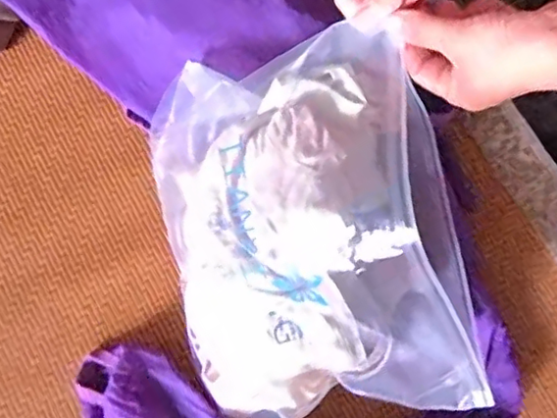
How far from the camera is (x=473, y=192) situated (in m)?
0.533

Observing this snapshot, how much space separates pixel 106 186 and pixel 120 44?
122 millimetres

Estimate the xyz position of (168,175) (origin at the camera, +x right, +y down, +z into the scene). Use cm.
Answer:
(-8.9, -2.7, 47.3)

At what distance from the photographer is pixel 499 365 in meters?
0.480

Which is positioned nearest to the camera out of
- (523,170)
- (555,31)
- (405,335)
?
(555,31)

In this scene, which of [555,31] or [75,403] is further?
[75,403]

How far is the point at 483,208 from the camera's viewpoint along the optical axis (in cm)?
53.1

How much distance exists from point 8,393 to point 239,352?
197mm

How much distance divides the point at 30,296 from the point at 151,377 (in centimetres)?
12.3

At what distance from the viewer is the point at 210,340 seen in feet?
1.471

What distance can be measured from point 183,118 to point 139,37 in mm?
77

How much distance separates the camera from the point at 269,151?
40.3 centimetres

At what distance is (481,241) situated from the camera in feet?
1.730

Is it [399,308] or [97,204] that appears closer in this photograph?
[399,308]

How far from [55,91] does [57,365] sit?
0.780 ft

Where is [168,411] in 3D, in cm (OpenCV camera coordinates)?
(-8.4, 15.4, 45.5)

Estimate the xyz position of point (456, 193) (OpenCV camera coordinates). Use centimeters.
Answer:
(15.4, -1.4, 53.1)

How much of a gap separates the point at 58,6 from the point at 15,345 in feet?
0.924

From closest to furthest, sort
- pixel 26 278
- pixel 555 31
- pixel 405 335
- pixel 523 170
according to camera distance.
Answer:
pixel 555 31 < pixel 405 335 < pixel 26 278 < pixel 523 170

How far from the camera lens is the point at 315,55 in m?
0.431

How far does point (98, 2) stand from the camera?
47.2 cm

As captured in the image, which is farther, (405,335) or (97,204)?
(97,204)

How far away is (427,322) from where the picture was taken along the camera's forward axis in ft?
1.416
